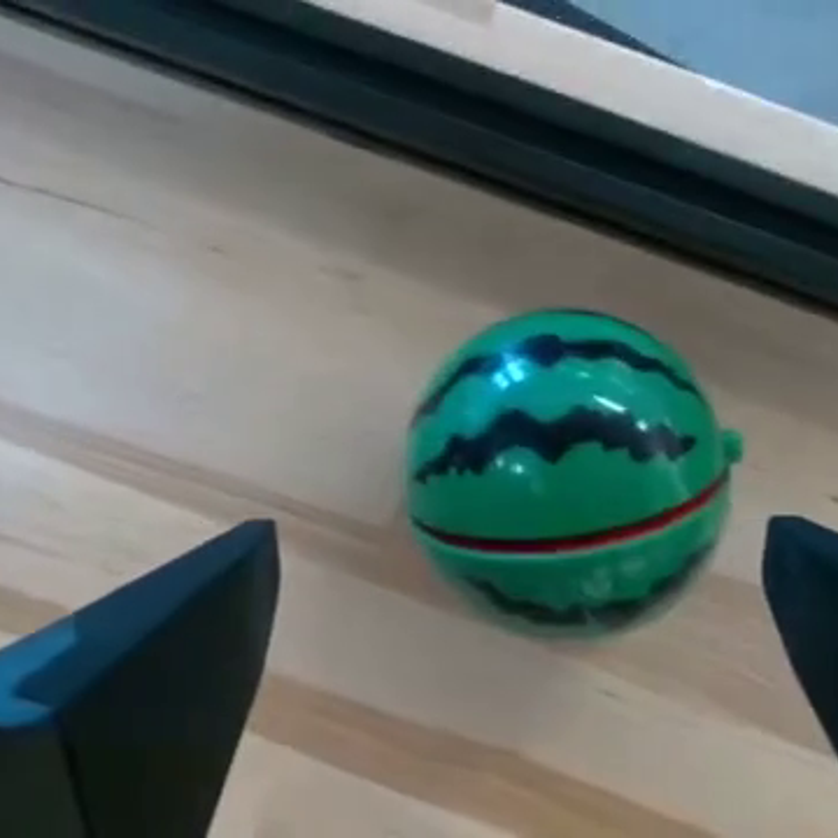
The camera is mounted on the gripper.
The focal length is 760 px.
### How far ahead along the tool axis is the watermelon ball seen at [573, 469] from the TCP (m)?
0.012 m along the approach axis.

